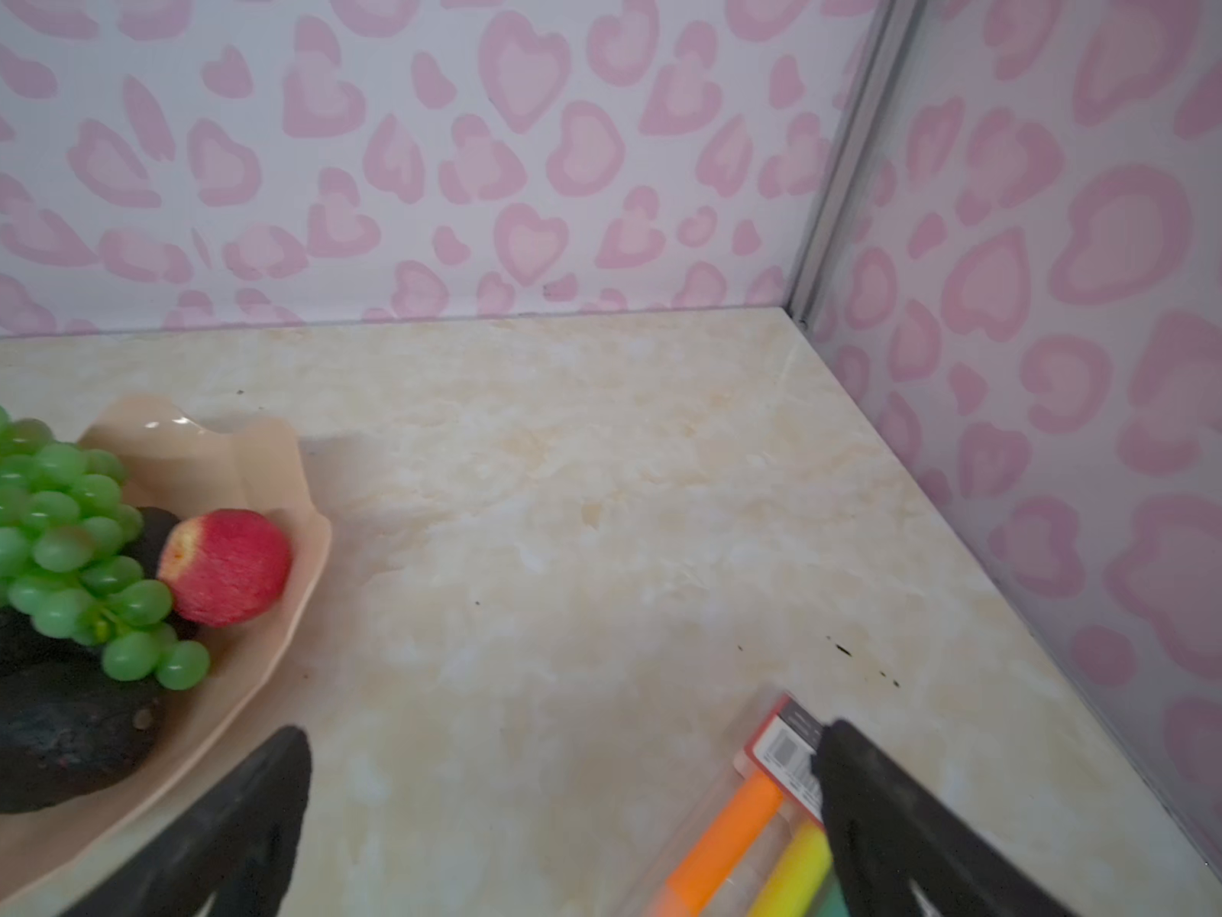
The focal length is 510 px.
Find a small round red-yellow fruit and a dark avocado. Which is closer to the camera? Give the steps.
Small round red-yellow fruit: at (224, 555), depth ≈ 23.9 cm
Dark avocado: at (56, 730), depth ≈ 19.7 cm
Comparison: 19.7 < 23.9
Closer to the camera: dark avocado
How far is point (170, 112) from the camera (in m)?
0.408
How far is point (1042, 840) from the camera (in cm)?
22.7
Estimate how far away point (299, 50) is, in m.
0.393
